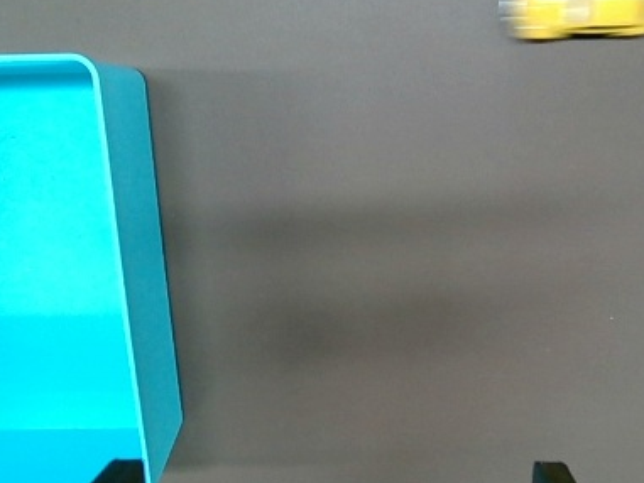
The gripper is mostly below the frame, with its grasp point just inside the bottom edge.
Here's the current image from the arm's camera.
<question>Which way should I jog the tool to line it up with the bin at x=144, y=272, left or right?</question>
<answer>left</answer>
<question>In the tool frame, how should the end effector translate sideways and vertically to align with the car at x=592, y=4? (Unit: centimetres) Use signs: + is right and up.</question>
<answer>(16.0, 19.7)</answer>
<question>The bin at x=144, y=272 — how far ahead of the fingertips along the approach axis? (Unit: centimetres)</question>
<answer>29.7</answer>
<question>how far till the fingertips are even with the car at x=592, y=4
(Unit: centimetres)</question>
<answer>32.6</answer>
